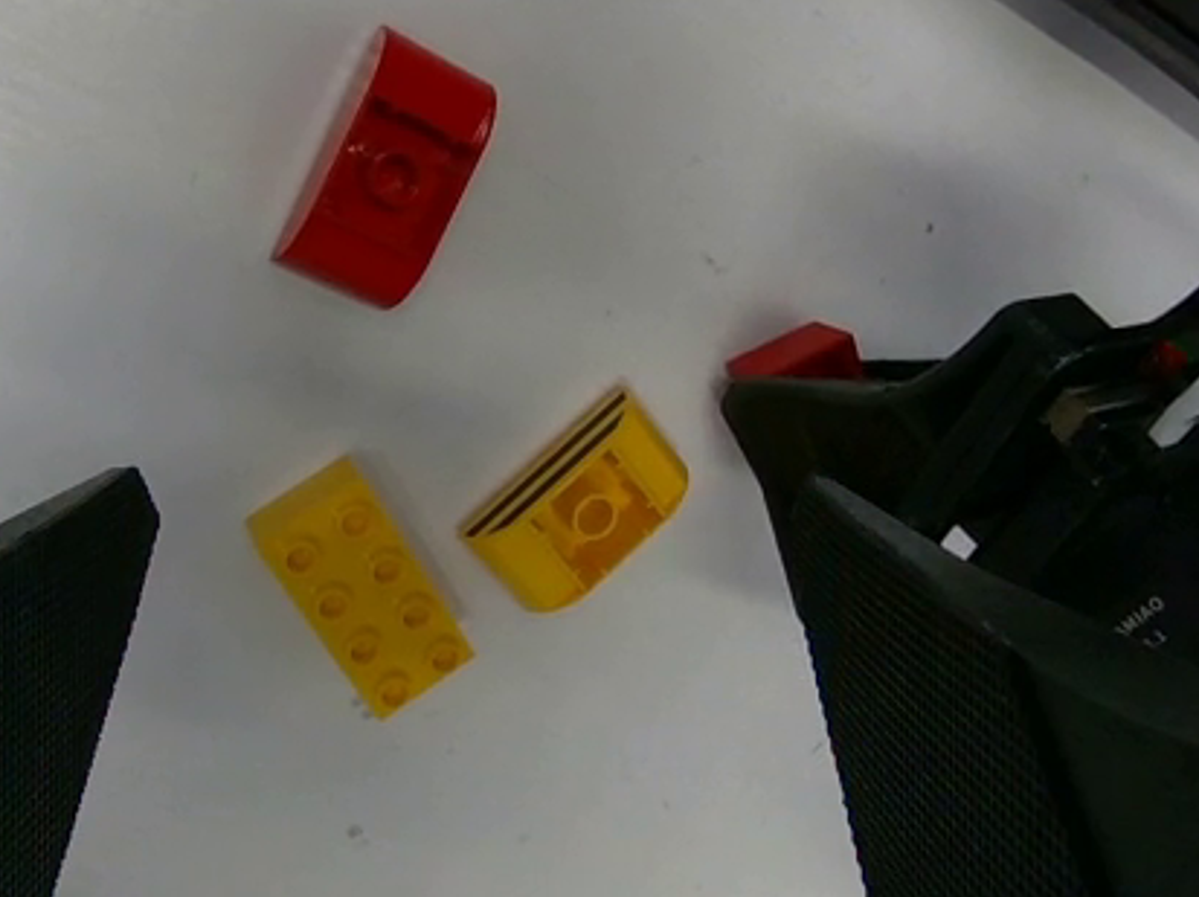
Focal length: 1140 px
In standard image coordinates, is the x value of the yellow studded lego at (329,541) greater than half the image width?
No
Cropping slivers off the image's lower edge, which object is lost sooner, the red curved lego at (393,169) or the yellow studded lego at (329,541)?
The yellow studded lego
